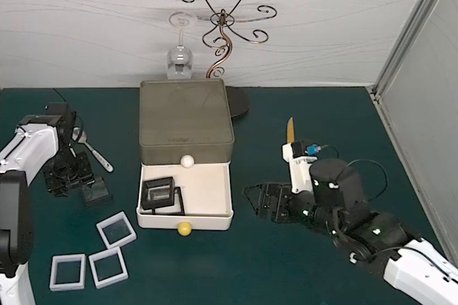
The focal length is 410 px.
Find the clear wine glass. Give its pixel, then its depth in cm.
(179, 62), 98.9 cm
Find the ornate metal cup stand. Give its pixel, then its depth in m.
(223, 21), 0.946 m
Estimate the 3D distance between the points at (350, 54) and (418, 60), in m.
0.17
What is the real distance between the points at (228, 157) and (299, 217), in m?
0.24
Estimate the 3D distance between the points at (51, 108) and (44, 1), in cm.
36.3
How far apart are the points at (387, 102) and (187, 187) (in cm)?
75.5
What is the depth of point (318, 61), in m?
1.19
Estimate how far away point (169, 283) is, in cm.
86.0
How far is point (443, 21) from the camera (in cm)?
100.3
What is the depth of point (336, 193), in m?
0.59
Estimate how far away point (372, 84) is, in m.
1.27
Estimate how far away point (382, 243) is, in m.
0.55
